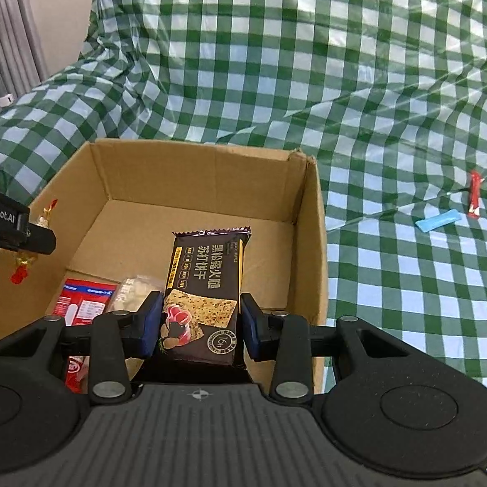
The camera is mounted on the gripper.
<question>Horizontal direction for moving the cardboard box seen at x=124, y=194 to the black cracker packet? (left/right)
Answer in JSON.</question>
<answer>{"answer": "right"}</answer>
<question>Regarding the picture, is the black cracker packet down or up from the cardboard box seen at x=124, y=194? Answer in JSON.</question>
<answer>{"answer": "down"}</answer>
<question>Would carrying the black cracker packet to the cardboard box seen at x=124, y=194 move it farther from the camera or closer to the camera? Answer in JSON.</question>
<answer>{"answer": "farther"}</answer>
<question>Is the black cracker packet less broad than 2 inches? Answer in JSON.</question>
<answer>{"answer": true}</answer>
